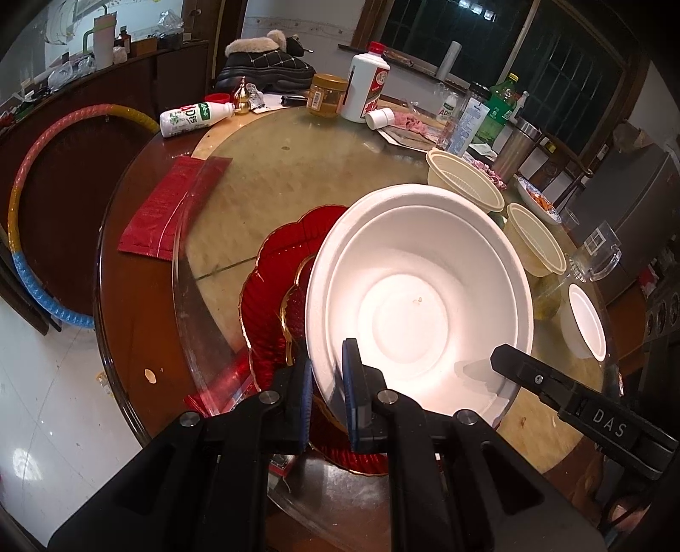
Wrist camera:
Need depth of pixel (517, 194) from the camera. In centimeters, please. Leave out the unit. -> 55.2
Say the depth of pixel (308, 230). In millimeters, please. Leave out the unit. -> 191
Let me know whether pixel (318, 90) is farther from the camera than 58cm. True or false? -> false
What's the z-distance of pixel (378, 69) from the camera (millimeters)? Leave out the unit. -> 375
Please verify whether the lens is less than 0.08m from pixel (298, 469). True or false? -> false
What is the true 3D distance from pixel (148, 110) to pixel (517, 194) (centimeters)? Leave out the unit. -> 147.7
